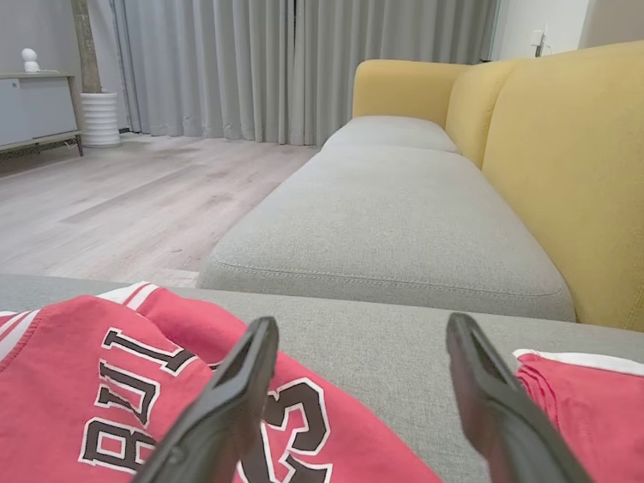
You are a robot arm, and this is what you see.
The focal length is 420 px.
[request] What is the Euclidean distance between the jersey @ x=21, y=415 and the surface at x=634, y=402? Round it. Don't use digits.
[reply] Thirty-seven centimetres.
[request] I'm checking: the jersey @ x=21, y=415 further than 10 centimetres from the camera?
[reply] Yes.
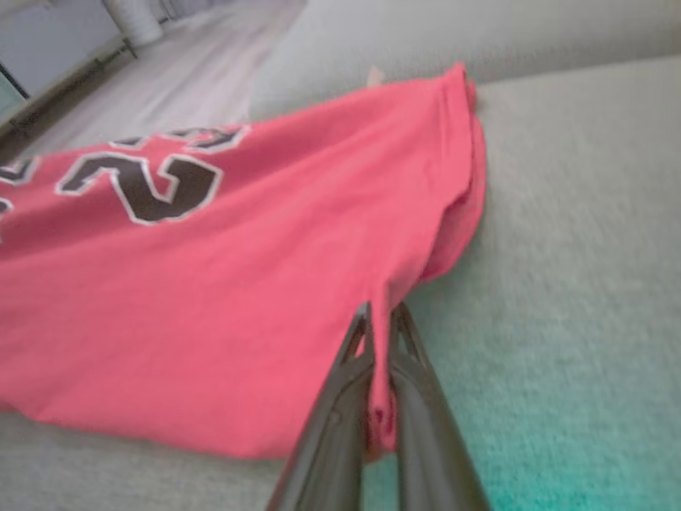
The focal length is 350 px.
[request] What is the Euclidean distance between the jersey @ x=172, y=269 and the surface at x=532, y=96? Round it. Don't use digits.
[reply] Twenty-three centimetres.
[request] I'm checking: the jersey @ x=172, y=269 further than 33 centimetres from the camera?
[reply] No.
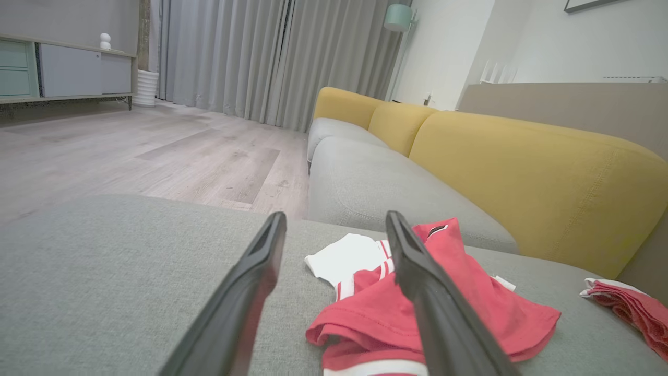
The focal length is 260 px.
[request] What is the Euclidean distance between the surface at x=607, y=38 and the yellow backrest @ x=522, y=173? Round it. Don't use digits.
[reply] One hundred three centimetres.
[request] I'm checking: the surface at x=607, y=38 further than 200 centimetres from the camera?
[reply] No.
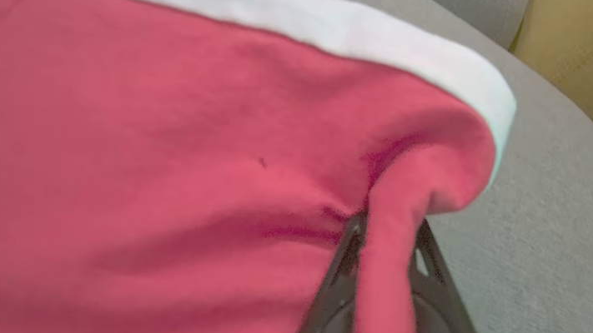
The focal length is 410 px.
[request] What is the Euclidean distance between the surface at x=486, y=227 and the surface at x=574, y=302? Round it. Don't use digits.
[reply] Seven centimetres.
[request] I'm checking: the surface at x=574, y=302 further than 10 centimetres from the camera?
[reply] Yes.
